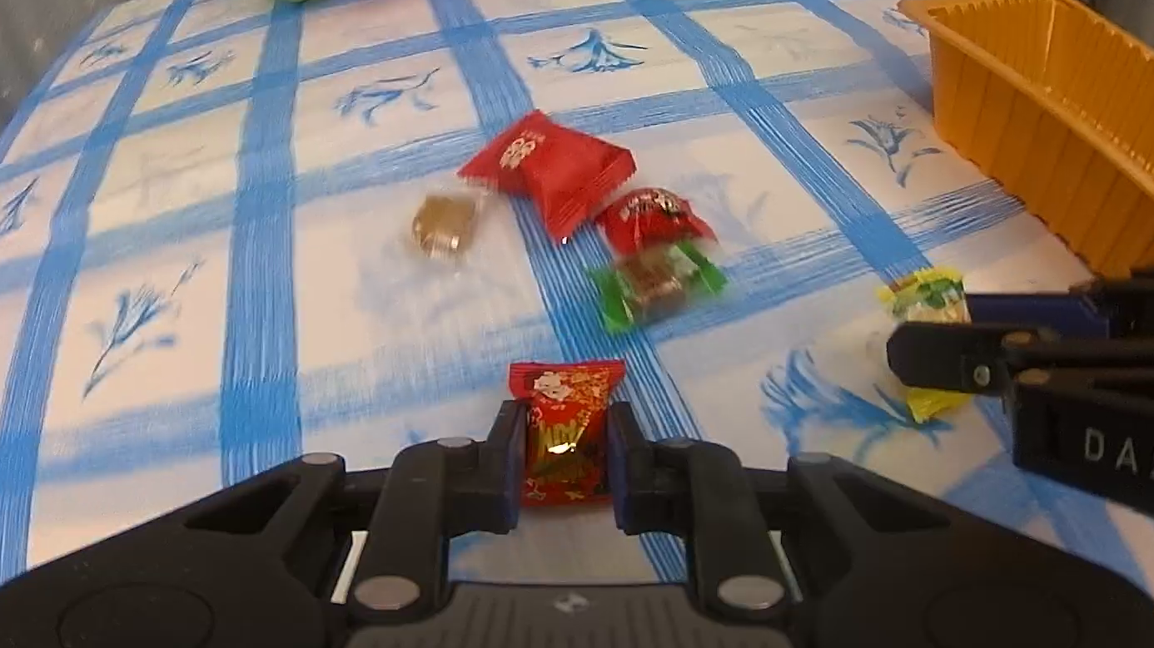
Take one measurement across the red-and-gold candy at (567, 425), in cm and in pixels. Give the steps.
Actual size ≈ 3.5 cm
Endpoints: (566, 363), (570, 503)
Apparent size = sqrt((570 - 566)^2 + (503 - 363)^2) = 140 px
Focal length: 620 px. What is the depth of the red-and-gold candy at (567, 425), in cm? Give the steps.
Distance = focal length * actual size / apparent size = 620 * 3.5 / 140 = 15.5 cm
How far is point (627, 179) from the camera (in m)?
0.231
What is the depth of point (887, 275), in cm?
21.1
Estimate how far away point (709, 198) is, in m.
0.240
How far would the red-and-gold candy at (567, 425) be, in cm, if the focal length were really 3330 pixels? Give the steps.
Distance = focal length * actual size / apparent size = 3330 * 3.5 / 140 = 83.2 cm
